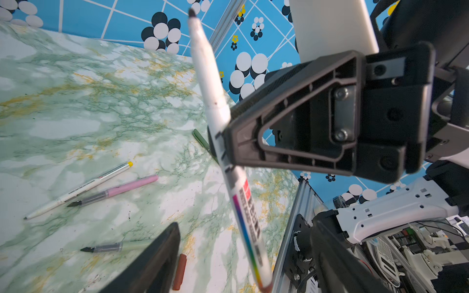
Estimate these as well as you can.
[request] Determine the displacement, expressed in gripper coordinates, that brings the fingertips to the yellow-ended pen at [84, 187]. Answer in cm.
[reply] 23.7 left, 8.6 down and 12.6 forward
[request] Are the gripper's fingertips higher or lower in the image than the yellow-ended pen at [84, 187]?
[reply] lower
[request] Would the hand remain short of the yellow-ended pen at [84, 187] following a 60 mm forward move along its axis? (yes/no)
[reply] yes
